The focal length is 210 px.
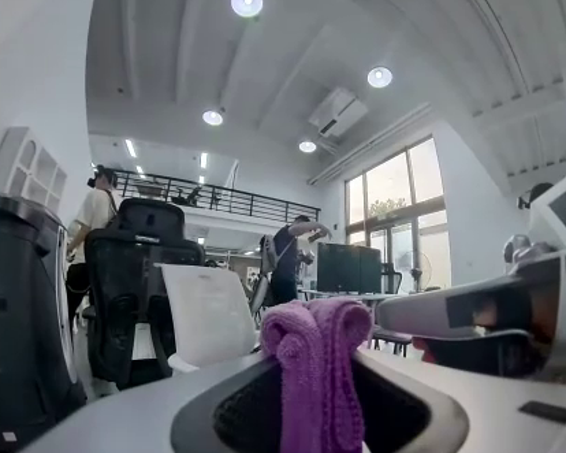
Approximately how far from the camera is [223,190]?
252.96 inches

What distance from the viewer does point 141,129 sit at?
16.670 ft

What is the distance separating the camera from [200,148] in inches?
231.72

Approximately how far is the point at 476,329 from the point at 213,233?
6.427 meters

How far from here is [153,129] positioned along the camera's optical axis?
5210 millimetres

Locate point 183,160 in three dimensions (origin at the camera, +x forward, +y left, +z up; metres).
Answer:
(6.078, 3.024, 2.023)

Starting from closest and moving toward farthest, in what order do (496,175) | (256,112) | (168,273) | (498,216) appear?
(168,273), (496,175), (498,216), (256,112)

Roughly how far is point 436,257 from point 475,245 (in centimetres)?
96.9

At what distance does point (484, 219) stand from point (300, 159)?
5659mm

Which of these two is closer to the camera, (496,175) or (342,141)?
(496,175)

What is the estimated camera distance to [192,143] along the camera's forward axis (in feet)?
18.902

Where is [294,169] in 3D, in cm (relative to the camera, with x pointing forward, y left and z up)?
(697.4, -37.2, 195.5)

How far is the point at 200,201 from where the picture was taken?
19.494ft

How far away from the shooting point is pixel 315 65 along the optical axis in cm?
418.9

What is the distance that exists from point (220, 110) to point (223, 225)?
3226 millimetres

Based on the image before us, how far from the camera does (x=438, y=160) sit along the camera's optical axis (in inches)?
141.25

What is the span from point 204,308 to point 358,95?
5.608 m

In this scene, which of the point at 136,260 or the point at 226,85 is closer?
the point at 136,260

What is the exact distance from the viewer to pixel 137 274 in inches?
29.34

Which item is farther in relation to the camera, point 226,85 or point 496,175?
point 226,85

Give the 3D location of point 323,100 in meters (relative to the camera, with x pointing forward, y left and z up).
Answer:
(5.129, -0.995, 3.404)

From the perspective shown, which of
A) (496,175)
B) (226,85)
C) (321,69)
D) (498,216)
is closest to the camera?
(496,175)

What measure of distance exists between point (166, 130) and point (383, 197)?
6281mm
